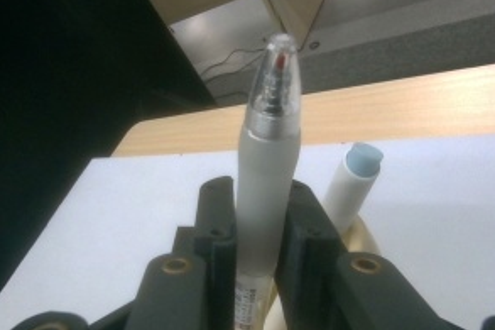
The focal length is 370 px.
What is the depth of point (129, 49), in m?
1.328
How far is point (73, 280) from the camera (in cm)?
40.0
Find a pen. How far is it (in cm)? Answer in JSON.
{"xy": [267, 154], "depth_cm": 7.3}
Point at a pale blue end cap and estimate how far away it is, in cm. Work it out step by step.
Pixel: (365, 156)
Endpoints: (348, 152), (380, 168)
Span in pixels = sqrt((380 - 348)^2 + (168 - 152)^2) = 36 px
True span: about 1.1 cm
Distance = focal length * true span / span in pixels = 370 * 1.1 / 36 = 11.3 cm
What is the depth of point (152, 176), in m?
0.447
